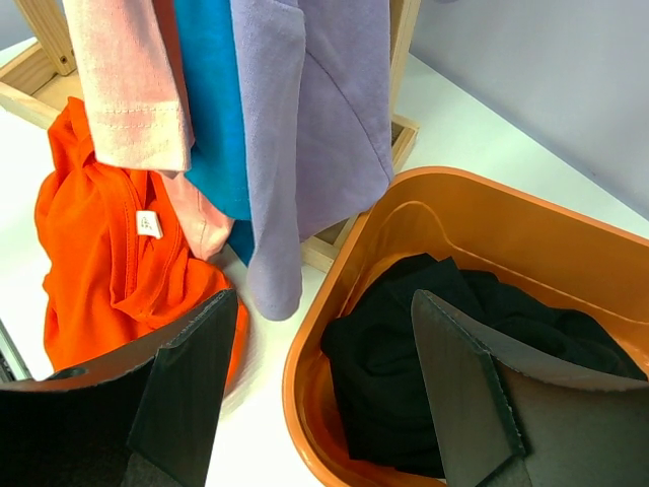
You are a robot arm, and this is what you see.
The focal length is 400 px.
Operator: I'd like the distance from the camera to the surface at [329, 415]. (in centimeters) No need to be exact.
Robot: 39 cm
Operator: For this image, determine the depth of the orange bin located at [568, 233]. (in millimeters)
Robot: 350 mm
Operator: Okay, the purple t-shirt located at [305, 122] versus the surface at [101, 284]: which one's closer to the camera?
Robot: the purple t-shirt located at [305, 122]
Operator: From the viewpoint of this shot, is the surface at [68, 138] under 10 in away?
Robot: no
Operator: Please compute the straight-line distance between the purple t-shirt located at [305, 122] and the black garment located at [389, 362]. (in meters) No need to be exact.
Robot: 0.19 m
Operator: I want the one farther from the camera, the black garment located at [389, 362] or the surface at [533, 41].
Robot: the surface at [533, 41]
